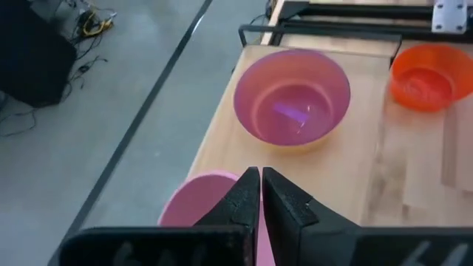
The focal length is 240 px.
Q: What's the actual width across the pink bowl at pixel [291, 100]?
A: 4.7 inches.
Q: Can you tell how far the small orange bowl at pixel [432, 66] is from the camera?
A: 16.8 inches.
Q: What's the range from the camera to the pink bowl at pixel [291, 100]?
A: 11.6 inches.
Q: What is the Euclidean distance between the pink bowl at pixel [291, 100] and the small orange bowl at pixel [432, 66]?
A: 12.8 inches.
